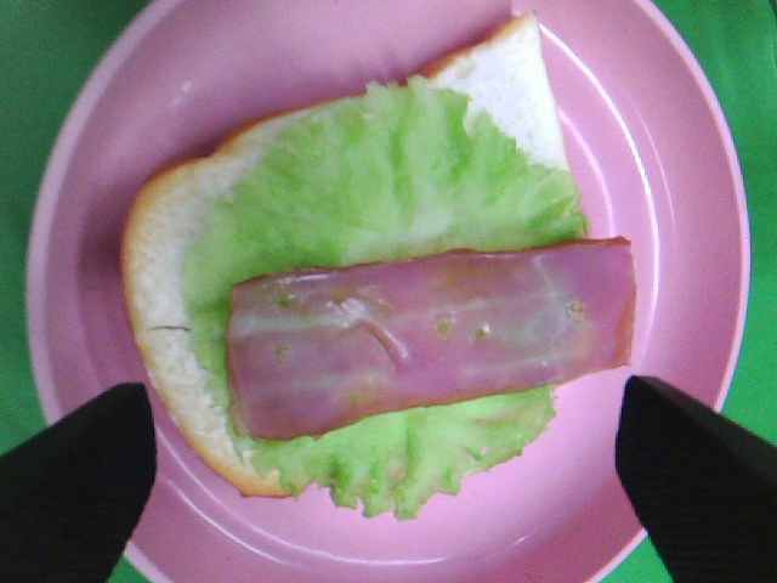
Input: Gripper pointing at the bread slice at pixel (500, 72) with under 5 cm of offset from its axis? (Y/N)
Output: N.
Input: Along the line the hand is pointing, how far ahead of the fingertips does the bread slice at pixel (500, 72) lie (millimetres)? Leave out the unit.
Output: 75
